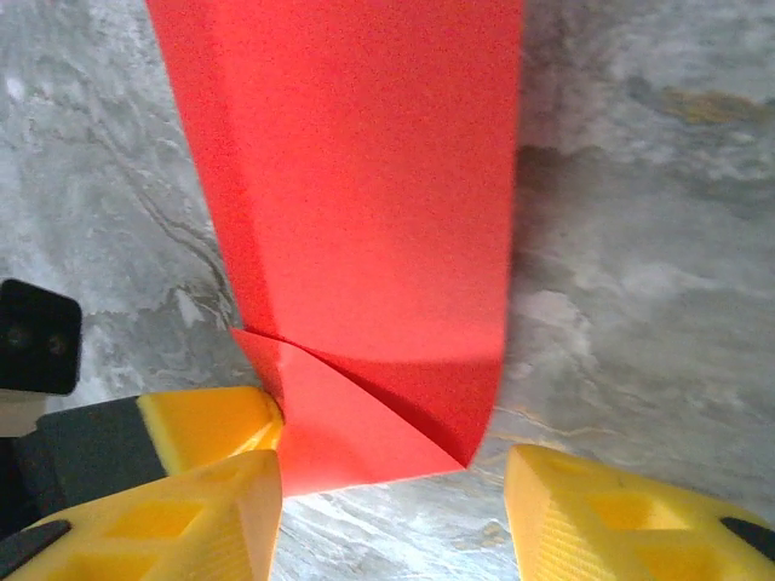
Work out how far the gripper fingertips are from the red paper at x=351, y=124. I need it in inches. Digits only. 3
